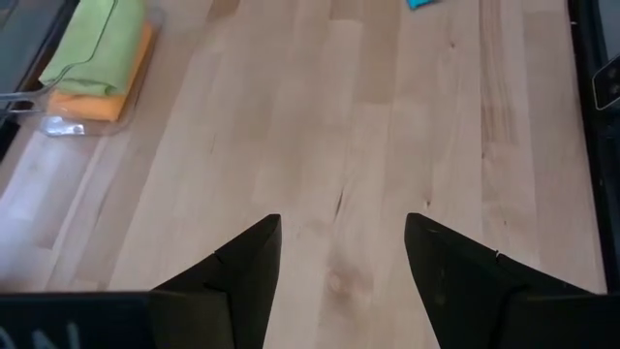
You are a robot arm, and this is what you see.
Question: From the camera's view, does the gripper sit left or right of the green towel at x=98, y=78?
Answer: right

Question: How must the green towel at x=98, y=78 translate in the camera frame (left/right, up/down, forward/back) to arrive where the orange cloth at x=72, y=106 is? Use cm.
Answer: left: 4.5, down: 3.1, forward: 1.6

